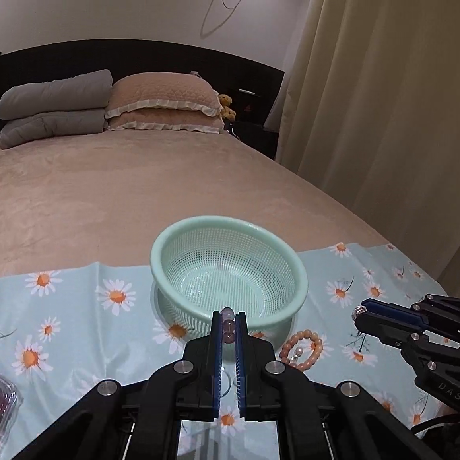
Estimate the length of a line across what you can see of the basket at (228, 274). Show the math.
Real size ~ 19.4 cm
Edge pixels: (151, 268), (307, 291)
Size in pixels = sqrt((307 - 151)**2 + (291 - 268)**2) = 158 px
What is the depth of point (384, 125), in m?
0.942
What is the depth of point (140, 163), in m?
0.714
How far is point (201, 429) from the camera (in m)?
0.210
